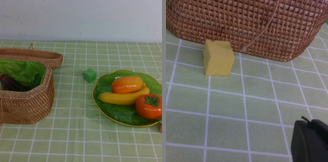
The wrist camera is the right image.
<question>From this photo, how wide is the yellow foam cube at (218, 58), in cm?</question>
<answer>About 4.3cm, judging by the image.</answer>
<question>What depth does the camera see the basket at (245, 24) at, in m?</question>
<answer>Maybe 0.289m.</answer>
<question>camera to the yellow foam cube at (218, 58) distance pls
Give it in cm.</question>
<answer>Maybe 25.6cm.</answer>
